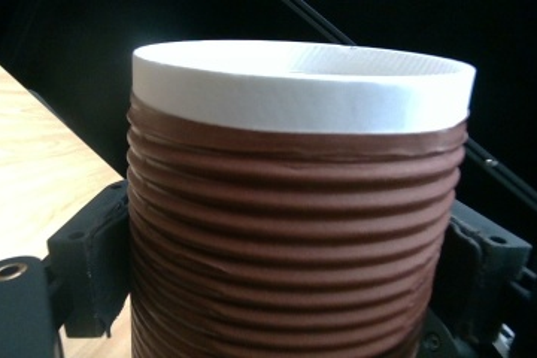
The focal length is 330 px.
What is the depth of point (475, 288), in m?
0.065
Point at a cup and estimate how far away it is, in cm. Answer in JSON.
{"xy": [297, 137], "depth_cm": 4.4}
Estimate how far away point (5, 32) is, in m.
1.047
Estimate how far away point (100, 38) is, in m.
1.059
